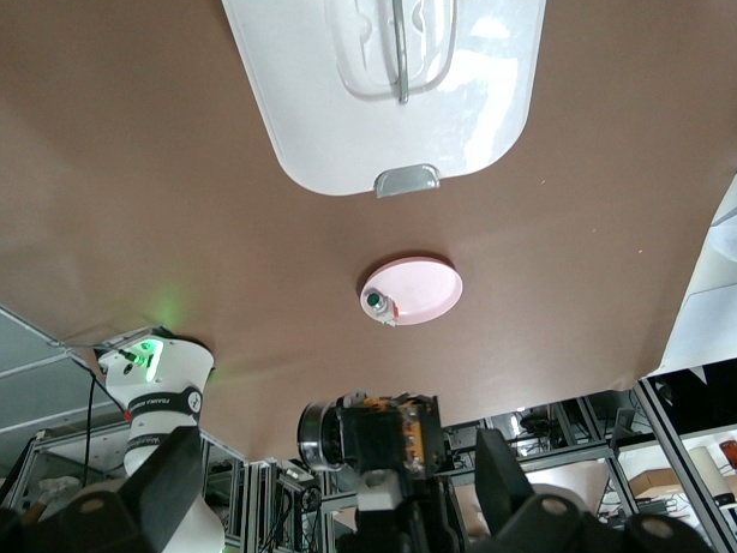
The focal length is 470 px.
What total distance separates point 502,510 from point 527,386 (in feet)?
3.881

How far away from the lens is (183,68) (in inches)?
20.09

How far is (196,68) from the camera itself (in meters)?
0.512

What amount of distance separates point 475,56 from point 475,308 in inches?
23.92

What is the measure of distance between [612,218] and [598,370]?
57.1 cm

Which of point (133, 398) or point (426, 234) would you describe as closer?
point (426, 234)

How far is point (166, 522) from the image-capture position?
125 mm

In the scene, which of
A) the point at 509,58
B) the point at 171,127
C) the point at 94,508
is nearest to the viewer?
the point at 94,508

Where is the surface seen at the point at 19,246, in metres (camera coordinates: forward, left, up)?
(0.679, 0.515, 0.044)

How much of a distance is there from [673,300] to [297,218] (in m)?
0.812

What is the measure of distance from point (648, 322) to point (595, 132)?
59.3 cm

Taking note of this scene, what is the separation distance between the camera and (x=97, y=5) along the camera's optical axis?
45.6 centimetres

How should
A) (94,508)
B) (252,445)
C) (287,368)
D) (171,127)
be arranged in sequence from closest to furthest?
1. (94,508)
2. (171,127)
3. (287,368)
4. (252,445)

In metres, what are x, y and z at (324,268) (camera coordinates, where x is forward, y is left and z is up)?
(0.784, 0.074, 0.014)

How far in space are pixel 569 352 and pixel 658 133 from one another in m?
0.595

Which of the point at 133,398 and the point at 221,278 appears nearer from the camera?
the point at 221,278

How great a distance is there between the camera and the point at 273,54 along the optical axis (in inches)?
14.12

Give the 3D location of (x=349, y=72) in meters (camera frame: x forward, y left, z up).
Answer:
(0.379, 0.015, 0.167)

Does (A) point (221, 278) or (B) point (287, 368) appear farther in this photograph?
(B) point (287, 368)

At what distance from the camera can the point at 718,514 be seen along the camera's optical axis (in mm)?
1015

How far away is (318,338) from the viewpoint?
947mm

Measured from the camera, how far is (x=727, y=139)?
662 millimetres

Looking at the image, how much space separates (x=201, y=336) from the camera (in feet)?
2.945
